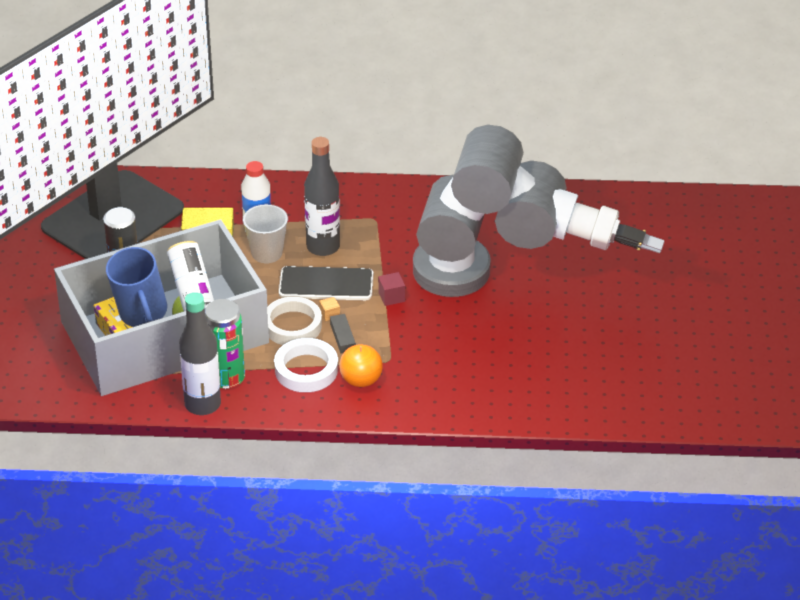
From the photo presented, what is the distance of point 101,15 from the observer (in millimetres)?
3831

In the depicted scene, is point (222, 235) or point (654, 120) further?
point (654, 120)

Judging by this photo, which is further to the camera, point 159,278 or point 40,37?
point 40,37

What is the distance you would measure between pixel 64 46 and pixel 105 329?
1.567 feet

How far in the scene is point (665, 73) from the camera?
5.84m

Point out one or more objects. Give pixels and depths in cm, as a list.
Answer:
- block [342, 332]: 386.8 cm
- jar [227, 340]: 371.5 cm

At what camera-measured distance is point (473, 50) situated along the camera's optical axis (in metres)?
5.91

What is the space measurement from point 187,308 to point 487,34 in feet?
8.25

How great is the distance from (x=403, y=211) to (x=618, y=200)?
1.281ft

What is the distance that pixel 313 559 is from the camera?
11.642 ft

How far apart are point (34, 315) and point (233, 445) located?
3.331ft

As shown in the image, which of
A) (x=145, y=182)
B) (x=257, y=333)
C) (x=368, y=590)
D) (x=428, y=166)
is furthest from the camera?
(x=428, y=166)

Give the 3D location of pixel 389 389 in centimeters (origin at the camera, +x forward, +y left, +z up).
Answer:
(379.5, 1.7, -14.8)

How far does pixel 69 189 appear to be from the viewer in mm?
3975

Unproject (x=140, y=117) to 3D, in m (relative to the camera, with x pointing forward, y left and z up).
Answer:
(4.037, 0.456, 0.321)

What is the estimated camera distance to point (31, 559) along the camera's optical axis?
3.58 meters

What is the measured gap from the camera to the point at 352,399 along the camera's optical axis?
3.78 metres

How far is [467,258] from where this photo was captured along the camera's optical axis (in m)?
3.95
